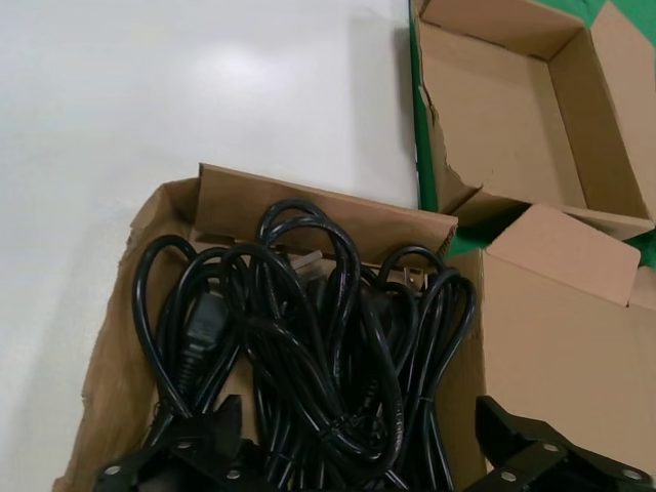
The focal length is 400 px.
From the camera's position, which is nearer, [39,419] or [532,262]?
[39,419]

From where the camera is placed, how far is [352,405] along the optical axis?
225 millimetres

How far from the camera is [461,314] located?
264 millimetres

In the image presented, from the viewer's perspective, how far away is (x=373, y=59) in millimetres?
395

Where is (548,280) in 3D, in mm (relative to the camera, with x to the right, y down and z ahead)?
(180, 26, 329)

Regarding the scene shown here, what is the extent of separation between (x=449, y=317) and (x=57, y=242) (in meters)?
0.260

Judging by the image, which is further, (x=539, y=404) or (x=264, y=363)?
(x=539, y=404)

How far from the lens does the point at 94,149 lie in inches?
11.33

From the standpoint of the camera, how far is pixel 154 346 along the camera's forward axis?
217 millimetres

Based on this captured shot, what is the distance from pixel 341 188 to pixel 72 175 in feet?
0.644

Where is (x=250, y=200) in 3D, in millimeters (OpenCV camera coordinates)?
(-50, -30, 254)

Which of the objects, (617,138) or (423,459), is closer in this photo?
(423,459)

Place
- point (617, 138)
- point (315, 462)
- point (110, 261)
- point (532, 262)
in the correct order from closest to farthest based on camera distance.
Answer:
point (315, 462)
point (110, 261)
point (532, 262)
point (617, 138)

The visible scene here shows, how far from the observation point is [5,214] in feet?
0.841

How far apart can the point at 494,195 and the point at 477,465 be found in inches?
7.14

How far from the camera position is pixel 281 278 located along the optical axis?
0.719ft

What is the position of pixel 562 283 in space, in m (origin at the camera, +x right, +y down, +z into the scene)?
(0.195, 0.029, 0.334)

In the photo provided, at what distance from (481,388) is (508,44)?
38.7cm

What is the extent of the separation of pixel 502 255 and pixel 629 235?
141 mm

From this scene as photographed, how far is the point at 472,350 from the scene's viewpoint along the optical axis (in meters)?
0.270

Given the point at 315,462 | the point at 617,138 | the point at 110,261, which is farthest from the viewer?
the point at 617,138

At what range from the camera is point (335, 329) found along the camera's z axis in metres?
0.225

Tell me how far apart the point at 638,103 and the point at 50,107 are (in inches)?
21.90
